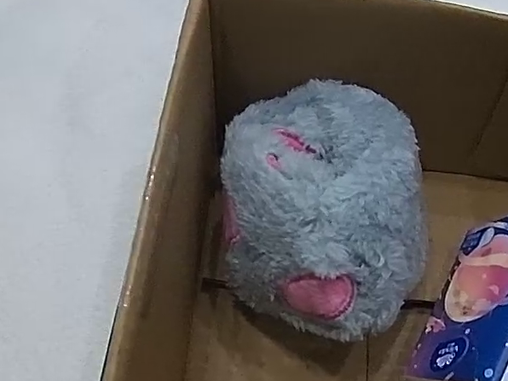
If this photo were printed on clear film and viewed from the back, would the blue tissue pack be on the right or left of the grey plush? left
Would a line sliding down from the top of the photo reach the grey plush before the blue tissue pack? yes
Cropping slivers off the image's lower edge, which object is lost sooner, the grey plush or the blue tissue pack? the blue tissue pack
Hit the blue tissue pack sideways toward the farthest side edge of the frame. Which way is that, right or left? left
